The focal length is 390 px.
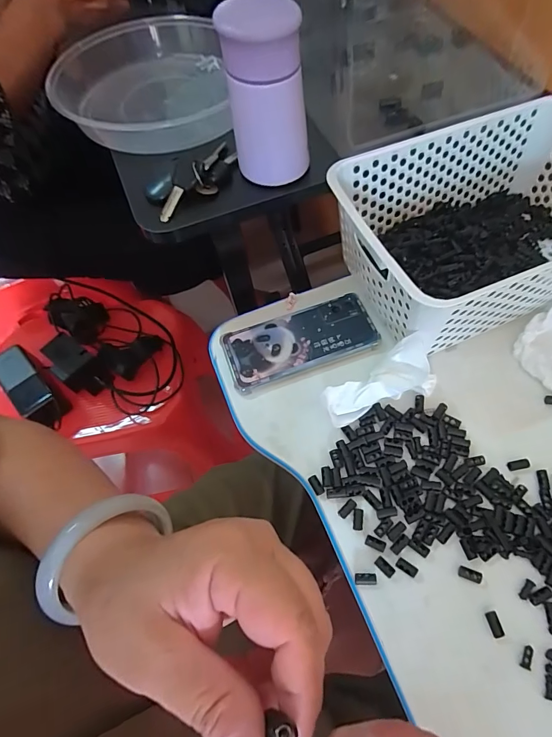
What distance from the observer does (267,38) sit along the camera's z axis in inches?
12.97

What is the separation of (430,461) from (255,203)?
1.022 feet

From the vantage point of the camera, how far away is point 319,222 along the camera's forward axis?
774 millimetres

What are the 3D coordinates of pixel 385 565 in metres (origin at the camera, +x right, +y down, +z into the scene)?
(0.095, 0.170, 0.309)

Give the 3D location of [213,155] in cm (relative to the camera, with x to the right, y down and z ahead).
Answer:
(-6.1, -22.1, 45.1)

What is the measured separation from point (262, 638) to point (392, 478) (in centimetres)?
24.8

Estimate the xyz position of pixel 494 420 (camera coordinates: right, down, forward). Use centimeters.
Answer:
(22.6, 5.7, 37.1)

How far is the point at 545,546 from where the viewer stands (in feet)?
0.98

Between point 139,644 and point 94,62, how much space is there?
68.5cm

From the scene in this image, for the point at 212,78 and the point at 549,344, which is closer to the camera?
the point at 549,344

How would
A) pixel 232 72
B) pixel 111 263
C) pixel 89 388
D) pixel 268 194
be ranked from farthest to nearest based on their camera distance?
pixel 111 263, pixel 89 388, pixel 268 194, pixel 232 72

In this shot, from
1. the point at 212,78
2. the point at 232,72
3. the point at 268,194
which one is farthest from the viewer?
the point at 212,78

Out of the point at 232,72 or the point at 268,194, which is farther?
the point at 268,194

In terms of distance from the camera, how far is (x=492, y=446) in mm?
354

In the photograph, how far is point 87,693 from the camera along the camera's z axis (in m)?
0.20

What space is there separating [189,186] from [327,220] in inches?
16.03

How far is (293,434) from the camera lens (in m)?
0.39

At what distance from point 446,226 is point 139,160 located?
0.36 meters

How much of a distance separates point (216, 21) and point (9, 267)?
590 millimetres

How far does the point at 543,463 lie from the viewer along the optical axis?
336mm

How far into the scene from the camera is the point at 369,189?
45.3cm

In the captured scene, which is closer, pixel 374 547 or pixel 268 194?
pixel 374 547

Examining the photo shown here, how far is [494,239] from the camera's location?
461 millimetres
